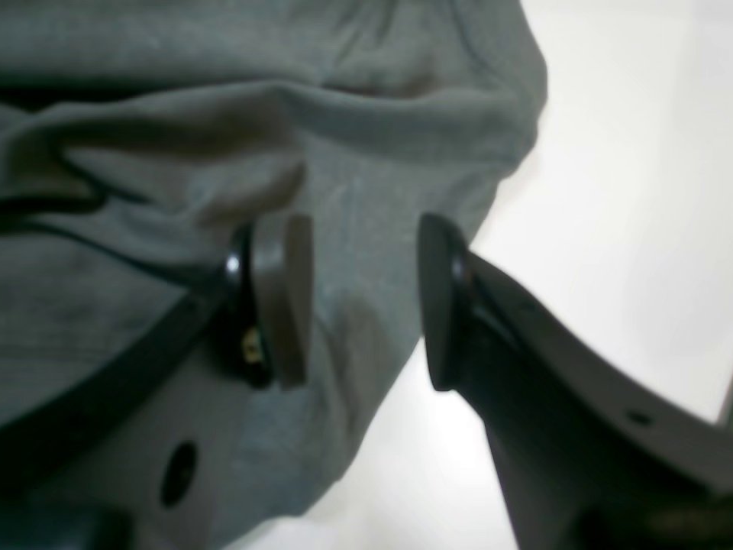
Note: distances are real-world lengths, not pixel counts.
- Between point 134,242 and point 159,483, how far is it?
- 8.1 cm or so.
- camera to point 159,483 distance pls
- Point 159,483 sits about 6.4 cm away.
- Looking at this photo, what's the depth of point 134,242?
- 12.3 cm from the camera.
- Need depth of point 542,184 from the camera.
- Point 542,184 sits about 17.8 cm away.
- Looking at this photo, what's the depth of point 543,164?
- Estimated at 17.7 cm.
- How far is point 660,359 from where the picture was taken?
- Looks like 20.2 cm.
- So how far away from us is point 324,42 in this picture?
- It's 14.3 cm away.
